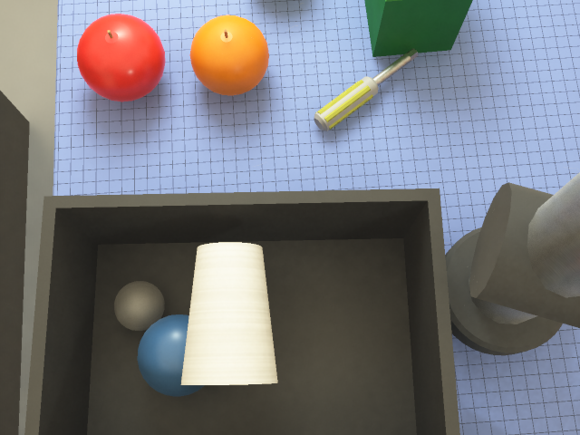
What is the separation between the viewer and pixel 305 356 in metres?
0.60

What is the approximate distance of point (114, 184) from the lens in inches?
25.52

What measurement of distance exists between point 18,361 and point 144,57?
3.192 ft

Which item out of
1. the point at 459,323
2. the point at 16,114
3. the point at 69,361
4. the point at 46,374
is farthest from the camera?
the point at 16,114

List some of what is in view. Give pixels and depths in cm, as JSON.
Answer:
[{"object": "screwdriver", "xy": [357, 94], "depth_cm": 64.9}, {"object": "cup", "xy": [229, 318], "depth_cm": 49.6}]

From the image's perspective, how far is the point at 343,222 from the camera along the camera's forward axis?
1.879 feet

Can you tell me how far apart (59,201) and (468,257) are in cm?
34.1

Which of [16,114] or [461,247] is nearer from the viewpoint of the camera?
[461,247]

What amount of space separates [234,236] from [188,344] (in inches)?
5.20

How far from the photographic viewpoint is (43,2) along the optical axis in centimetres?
162.1

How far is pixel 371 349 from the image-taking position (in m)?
0.60

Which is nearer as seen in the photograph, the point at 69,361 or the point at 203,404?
the point at 69,361

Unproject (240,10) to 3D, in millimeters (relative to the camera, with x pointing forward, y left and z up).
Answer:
(699, 50, 211)

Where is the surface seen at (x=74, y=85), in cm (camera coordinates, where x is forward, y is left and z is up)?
(67.6, 21.2, 13.0)

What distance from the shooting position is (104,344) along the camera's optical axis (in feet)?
1.98

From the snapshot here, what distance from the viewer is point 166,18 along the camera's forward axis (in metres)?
0.70

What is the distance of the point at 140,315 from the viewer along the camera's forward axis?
1.878ft

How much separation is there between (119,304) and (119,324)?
0.04 m
